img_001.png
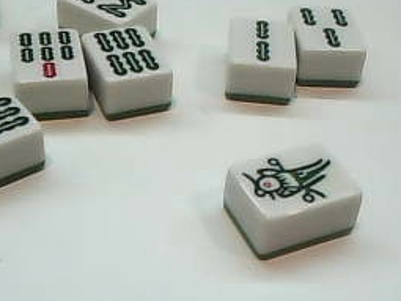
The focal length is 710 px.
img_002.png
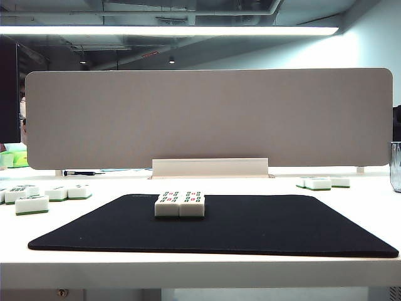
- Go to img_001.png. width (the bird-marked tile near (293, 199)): 2 inches
